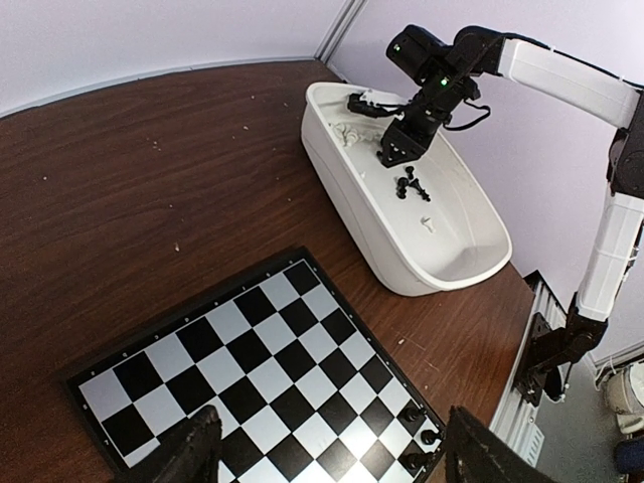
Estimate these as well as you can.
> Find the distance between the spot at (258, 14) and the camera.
498 millimeters
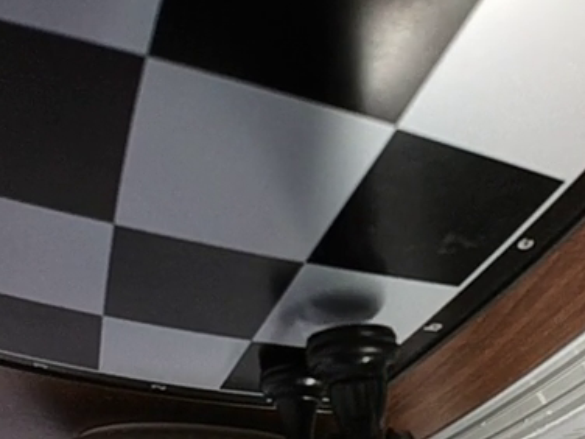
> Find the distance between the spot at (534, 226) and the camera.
82 millimeters
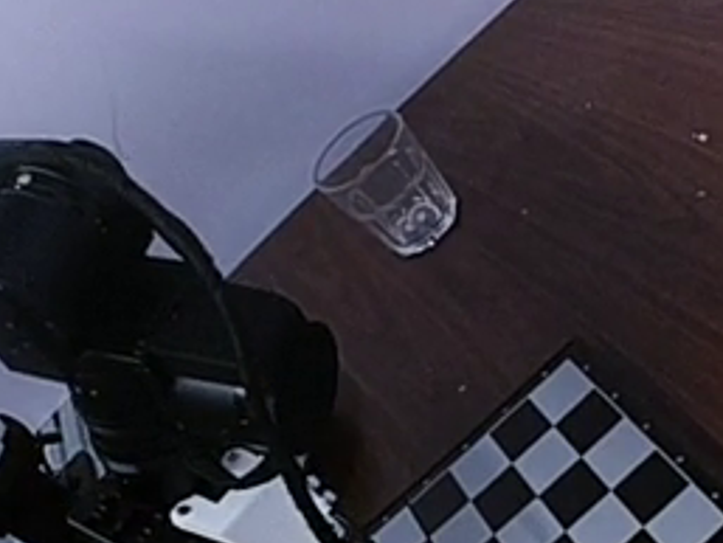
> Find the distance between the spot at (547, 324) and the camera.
600 millimeters
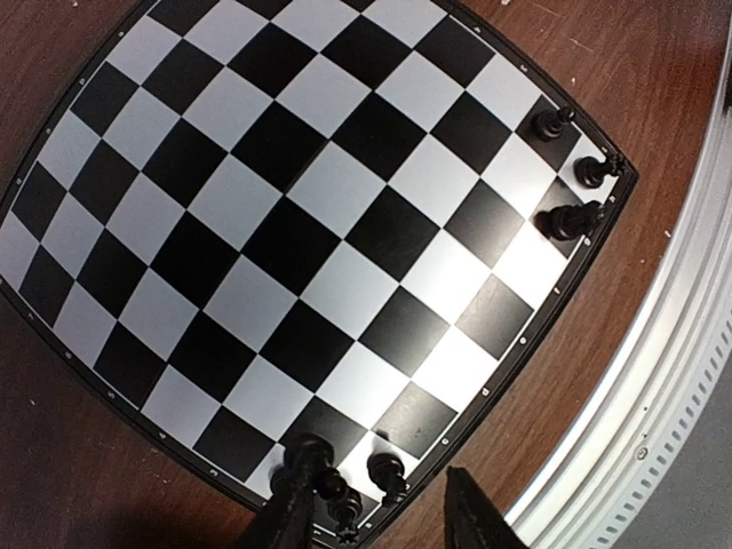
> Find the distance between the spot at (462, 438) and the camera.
180 millimeters
